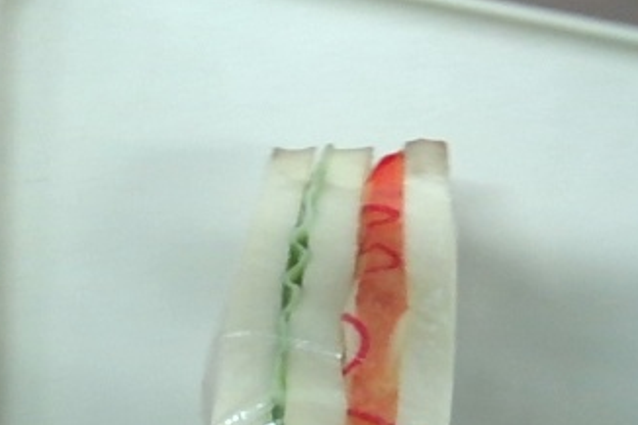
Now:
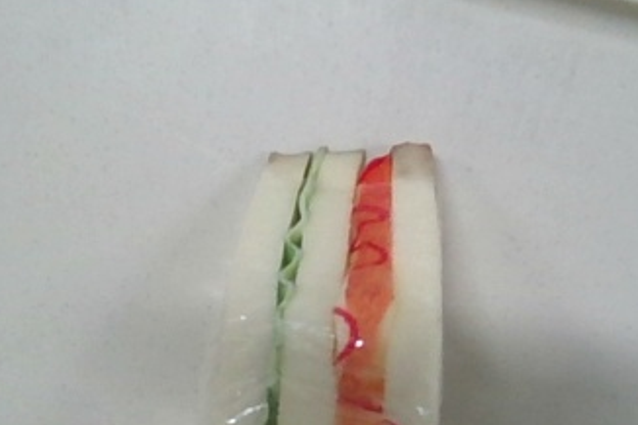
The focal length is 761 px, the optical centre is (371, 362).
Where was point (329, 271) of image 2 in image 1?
moved
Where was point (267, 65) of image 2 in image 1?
[440, 125]
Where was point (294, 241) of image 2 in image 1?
moved
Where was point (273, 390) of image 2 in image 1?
moved
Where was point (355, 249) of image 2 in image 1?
moved
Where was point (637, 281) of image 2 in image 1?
out of view
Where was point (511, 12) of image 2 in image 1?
out of view
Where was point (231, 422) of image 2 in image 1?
moved
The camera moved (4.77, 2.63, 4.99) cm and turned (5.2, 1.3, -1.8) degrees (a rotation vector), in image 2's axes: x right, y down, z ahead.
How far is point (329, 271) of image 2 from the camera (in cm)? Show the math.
In image 1: it moved, so can't triangulate
Depth by eye ~ 16.6 cm
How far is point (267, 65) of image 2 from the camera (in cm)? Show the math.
In image 1: (440, 125)
Lens distortion: small
Without the rotation = (440, 125) rotated by (-5.2, -1.3, 1.8) degrees = (427, 201)
Disparity in x = 427 - 267 = 160 px
Pixels from centre = 427 - 371 = 56 px
Depth = (focal length * move right - pixels from centre * move ahead) / disparity = (761 * 4.77 - 56 * 4.99) / 160 = (3629.97 - 279.44) / 160 = 3350.53 / 160 = 20.9 cm
